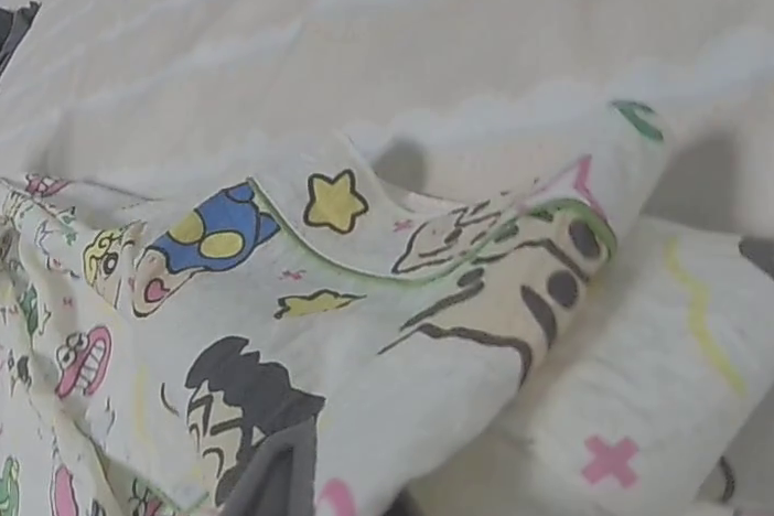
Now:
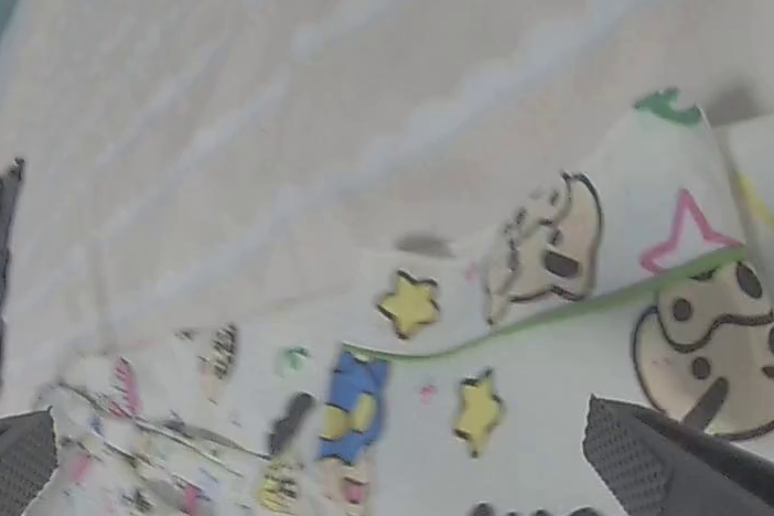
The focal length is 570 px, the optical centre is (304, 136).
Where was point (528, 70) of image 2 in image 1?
[526, 118]
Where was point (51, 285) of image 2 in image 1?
[20, 136]
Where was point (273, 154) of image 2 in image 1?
[260, 97]
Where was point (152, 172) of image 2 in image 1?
[146, 66]
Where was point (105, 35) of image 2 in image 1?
out of view
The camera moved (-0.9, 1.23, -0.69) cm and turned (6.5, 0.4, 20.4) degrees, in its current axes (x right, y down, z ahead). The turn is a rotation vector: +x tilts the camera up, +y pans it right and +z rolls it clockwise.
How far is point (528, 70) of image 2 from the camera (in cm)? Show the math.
In image 1: (526, 118)
Lens distortion: too large to triangulate
Estimated depth ≈ 19.5 cm
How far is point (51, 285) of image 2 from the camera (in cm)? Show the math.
In image 1: (20, 136)
Lens distortion: too large to triangulate
Estimated depth ≈ 59.8 cm
